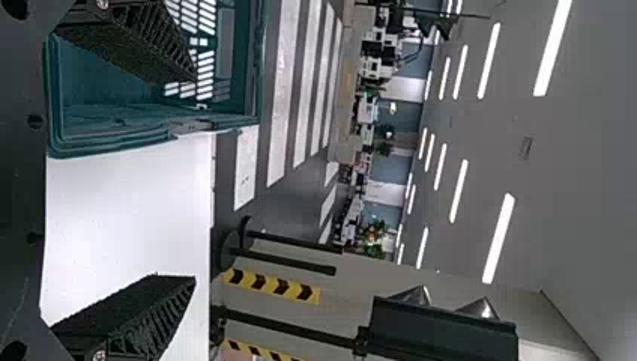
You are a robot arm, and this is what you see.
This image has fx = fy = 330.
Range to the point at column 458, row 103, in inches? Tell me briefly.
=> The point at column 458, row 103 has a depth from the camera of 295.7 in.
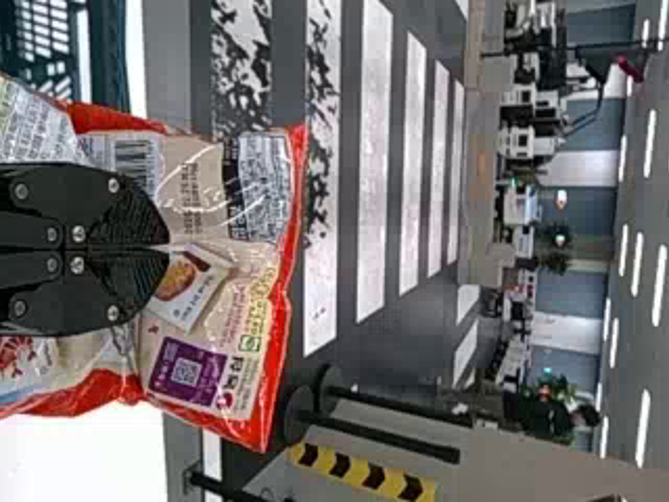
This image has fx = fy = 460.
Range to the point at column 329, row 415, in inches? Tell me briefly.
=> The point at column 329, row 415 has a depth from the camera of 113.2 in.
